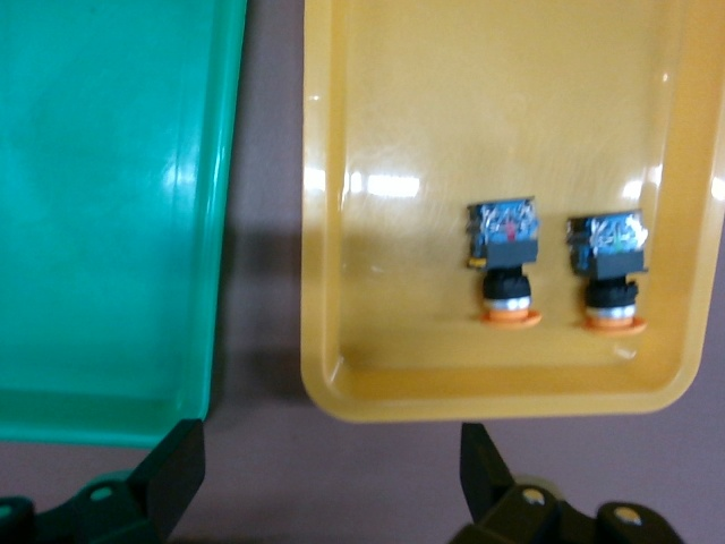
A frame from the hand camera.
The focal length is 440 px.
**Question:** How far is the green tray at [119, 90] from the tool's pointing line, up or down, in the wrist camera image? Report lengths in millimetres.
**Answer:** up by 154

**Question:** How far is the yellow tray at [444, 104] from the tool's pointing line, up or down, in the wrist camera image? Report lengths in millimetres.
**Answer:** up by 152

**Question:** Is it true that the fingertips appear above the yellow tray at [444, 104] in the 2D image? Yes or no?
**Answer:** no

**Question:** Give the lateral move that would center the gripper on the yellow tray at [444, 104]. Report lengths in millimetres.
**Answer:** right by 61

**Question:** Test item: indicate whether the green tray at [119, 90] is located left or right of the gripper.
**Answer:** left

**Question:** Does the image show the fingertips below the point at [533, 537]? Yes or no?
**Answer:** no

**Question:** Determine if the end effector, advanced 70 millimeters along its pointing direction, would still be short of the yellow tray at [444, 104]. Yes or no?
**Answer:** yes

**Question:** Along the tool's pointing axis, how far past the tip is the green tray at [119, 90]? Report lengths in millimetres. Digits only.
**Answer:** 105

